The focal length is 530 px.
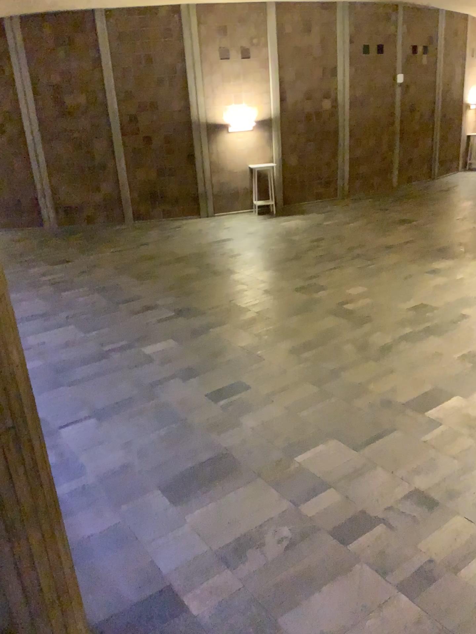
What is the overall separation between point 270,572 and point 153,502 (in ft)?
3.09

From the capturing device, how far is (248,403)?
447 centimetres

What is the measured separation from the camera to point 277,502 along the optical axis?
3338 millimetres

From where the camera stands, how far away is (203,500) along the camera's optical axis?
341cm

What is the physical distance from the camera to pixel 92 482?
3.64 m

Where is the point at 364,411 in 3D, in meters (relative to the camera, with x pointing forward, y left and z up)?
(4.26, -1.03, -0.82)

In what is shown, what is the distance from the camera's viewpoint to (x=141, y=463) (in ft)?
12.6

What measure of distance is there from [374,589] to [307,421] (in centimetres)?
161

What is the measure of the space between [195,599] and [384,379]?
2.69 metres

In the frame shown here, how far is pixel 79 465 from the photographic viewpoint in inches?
151

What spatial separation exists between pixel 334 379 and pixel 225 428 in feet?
3.88

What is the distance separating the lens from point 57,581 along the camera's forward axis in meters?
2.12

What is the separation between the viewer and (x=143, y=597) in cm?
271

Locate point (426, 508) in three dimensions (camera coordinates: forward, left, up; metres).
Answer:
(3.19, -1.15, -1.20)

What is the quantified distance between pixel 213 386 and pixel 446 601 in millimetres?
2603

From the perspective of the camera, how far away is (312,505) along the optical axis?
3285mm

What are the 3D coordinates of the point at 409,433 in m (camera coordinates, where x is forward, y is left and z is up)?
(3.93, -1.28, -0.92)
